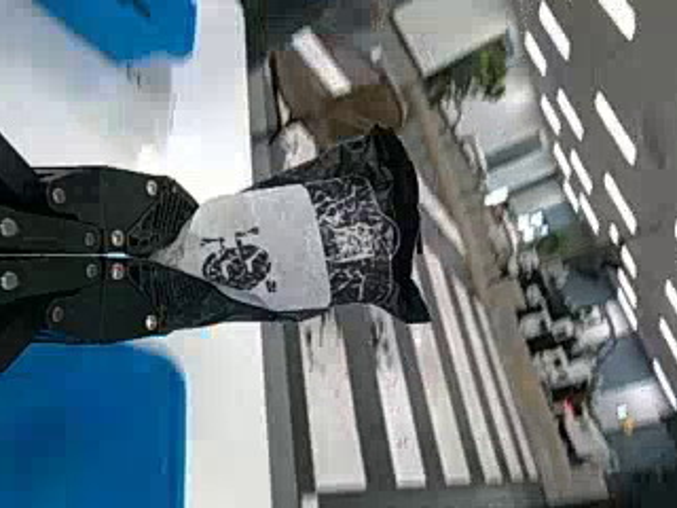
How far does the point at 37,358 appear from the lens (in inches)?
9.99

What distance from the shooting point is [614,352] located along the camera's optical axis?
6352 mm

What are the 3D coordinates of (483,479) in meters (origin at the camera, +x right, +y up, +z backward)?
(1.122, -1.746, -3.512)

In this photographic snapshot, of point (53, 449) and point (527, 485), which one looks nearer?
point (53, 449)

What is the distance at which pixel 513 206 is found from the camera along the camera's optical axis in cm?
729.6

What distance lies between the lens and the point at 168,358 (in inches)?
11.69

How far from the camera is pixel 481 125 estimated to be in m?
7.505

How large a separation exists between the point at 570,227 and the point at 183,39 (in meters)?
7.387

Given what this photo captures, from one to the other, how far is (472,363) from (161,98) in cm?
459.1

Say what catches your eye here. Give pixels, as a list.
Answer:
- packet [267, 248]

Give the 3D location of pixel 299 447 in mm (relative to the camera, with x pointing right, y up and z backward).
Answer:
(-147, -730, -1735)

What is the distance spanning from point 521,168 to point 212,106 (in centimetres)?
744.9

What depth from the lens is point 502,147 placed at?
24.217ft

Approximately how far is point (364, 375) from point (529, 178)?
589.7 centimetres

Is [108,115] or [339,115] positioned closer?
[108,115]

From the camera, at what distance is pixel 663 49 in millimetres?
3936

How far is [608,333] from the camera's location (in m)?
6.449

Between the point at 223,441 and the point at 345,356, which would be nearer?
the point at 223,441
